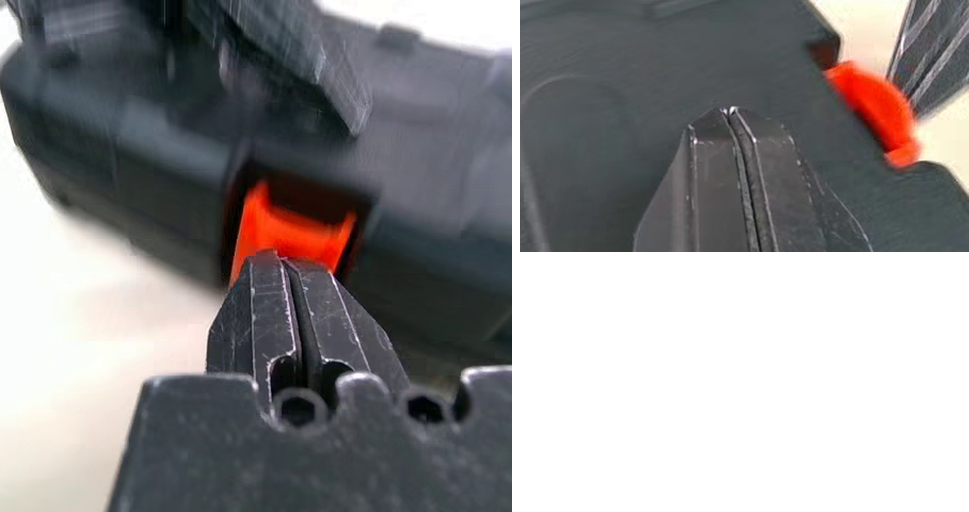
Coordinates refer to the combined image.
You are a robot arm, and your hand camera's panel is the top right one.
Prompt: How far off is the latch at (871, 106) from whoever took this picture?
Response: It's 11.6 centimeters away.

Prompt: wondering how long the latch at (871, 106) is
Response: Roughly 2.9 centimeters.

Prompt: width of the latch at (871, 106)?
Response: 1.1 centimeters, roughly.

